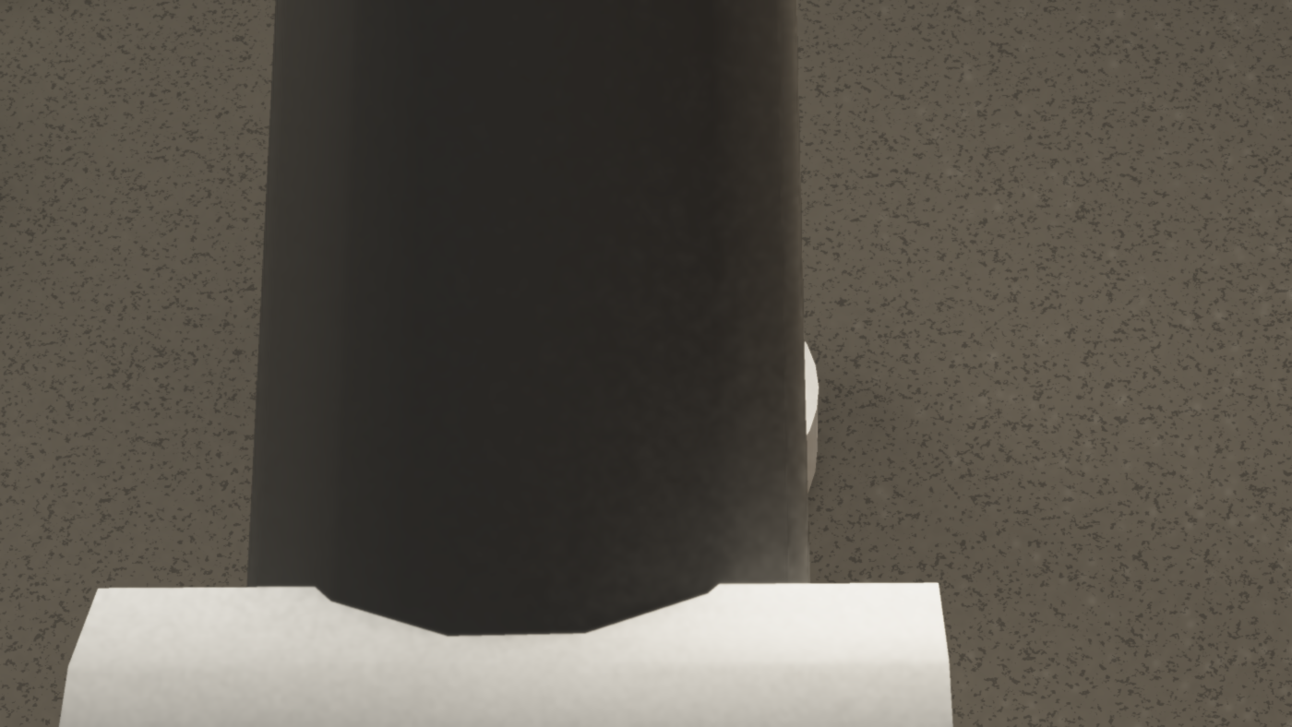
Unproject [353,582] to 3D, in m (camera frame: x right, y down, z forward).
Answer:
(-0.027, 0.020, 0.319)

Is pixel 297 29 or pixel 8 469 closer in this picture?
pixel 297 29

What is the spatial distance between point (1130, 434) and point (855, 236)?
0.365 feet

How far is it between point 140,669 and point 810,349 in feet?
2.414

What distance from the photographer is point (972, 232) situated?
1.067 m

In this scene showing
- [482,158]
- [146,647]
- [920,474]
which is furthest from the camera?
[920,474]

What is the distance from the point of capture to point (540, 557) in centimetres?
31.5

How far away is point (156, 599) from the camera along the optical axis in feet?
1.051

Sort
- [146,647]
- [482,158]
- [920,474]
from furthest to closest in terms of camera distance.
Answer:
[920,474]
[482,158]
[146,647]

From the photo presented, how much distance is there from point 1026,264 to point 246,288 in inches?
9.30

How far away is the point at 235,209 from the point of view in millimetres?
1081

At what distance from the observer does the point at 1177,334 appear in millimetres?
1037

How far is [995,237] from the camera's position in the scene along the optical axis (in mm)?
1066

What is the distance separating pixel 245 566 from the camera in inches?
38.83

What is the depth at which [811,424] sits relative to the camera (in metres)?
0.976

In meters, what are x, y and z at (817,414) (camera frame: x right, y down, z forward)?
(0.048, 0.014, 0.988)

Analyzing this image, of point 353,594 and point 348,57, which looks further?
point 348,57

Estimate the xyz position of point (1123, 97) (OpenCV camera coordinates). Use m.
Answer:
(0.151, -0.084, 1.106)

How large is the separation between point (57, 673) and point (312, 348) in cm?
64.7

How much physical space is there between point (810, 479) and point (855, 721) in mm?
693

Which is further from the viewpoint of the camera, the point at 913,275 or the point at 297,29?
the point at 913,275

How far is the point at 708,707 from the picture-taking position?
303 millimetres

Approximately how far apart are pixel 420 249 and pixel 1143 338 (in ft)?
2.383
